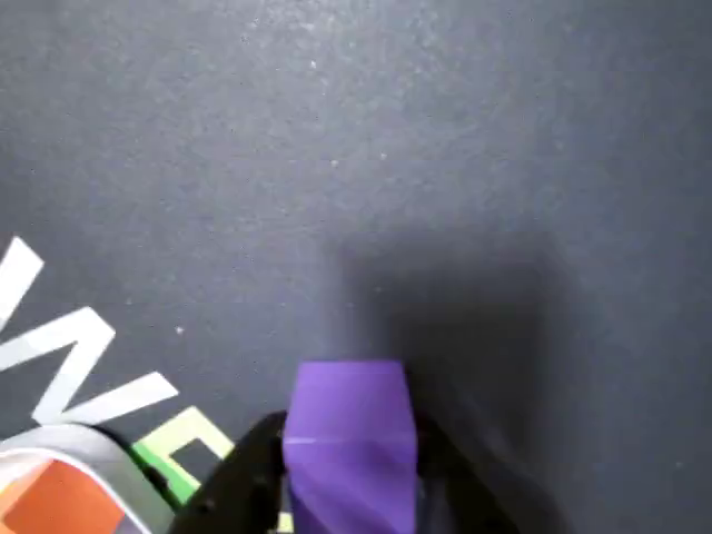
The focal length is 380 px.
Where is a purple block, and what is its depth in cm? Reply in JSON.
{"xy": [349, 445], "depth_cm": 7.2}
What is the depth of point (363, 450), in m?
0.073
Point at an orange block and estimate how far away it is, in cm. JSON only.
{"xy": [56, 500], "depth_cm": 9.9}
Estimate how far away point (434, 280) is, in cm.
8.6
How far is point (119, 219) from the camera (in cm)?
8.3
